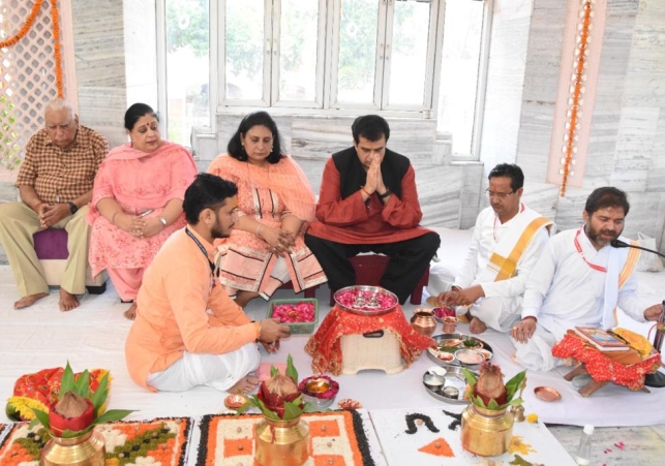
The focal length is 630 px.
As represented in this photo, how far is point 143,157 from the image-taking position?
4.39m

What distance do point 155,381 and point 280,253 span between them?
53.4 inches

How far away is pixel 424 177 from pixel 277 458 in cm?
477

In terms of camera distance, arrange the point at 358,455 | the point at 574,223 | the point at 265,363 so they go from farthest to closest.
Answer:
the point at 574,223
the point at 265,363
the point at 358,455

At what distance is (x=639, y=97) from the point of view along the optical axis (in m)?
5.54

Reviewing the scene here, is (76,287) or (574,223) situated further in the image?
(574,223)

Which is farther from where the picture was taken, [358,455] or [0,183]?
[0,183]

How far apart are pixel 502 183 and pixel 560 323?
0.85m

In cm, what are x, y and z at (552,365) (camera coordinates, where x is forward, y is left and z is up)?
(337, -119, -71)

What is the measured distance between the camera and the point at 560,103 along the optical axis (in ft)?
18.8

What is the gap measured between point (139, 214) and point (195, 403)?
71.4 inches

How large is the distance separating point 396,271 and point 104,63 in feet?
9.40

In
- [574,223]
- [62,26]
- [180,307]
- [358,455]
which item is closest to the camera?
[358,455]

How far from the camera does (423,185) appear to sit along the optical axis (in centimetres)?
648

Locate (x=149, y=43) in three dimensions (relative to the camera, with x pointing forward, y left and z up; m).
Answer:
(6.03, 1.76, 1.82)

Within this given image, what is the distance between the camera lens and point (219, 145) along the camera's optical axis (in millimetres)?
6152

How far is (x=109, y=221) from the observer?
14.0ft

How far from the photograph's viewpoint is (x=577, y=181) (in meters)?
5.78

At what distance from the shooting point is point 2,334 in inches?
148

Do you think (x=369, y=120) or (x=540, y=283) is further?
(x=369, y=120)

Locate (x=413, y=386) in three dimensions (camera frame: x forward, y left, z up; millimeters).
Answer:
(3217, -415, -792)

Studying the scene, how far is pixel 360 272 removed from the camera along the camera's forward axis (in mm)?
4367

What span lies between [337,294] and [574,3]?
378 cm
